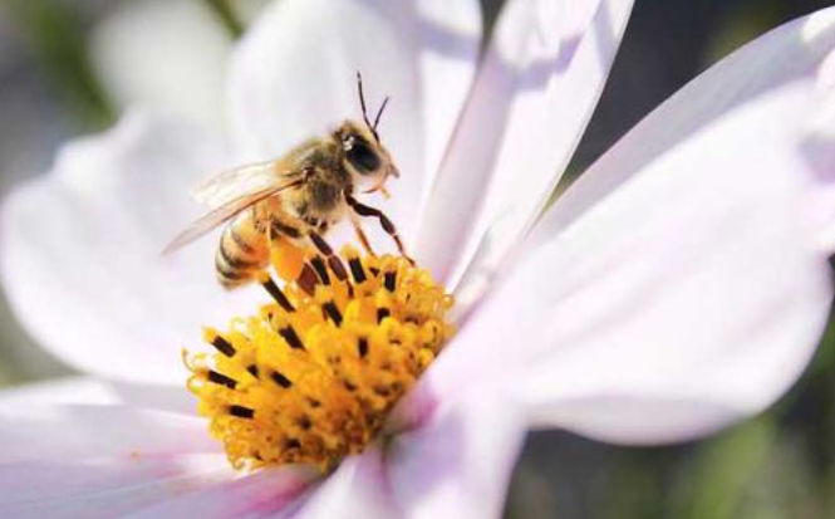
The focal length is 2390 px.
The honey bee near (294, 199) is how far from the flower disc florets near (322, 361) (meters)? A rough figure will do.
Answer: 0.01 m
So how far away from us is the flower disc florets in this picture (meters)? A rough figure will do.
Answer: 0.12 m
